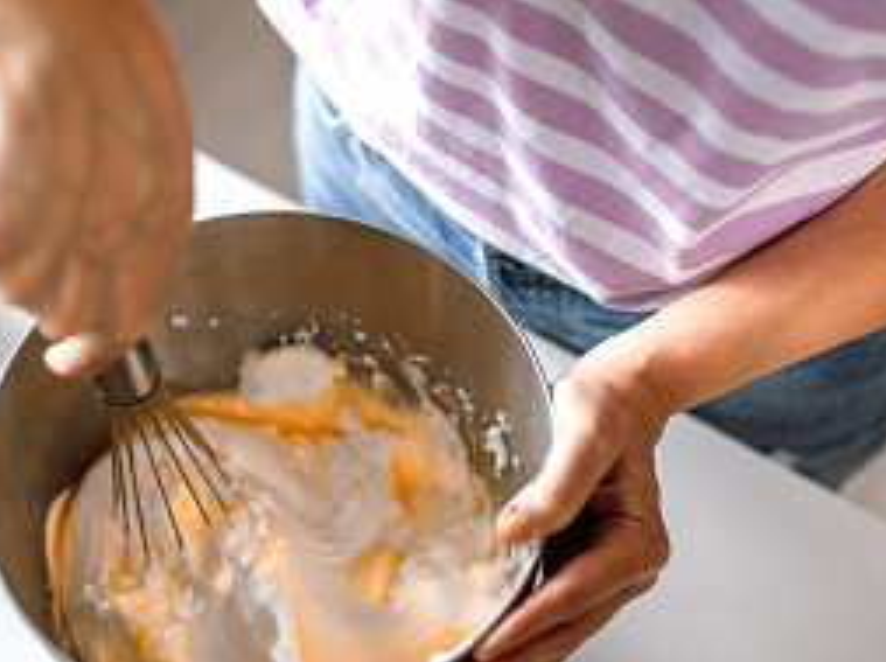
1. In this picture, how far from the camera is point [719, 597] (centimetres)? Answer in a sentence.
Point [719, 597] sits 77.8 centimeters from the camera.
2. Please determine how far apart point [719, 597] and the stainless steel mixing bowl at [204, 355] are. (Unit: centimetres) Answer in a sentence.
From point [719, 597] to the stainless steel mixing bowl at [204, 355] it is 24.8 centimeters.
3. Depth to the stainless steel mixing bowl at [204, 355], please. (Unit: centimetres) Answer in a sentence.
The stainless steel mixing bowl at [204, 355] sits 78.1 centimeters from the camera.
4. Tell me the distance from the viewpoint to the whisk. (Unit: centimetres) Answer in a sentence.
The whisk sits 76.9 centimeters from the camera.
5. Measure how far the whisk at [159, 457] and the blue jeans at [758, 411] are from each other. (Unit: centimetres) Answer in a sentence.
A string stretched from the whisk at [159, 457] to the blue jeans at [758, 411] would measure 30.6 centimeters.
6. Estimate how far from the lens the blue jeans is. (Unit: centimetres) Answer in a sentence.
The distance from the camera to the blue jeans comes out to 88.2 centimeters.
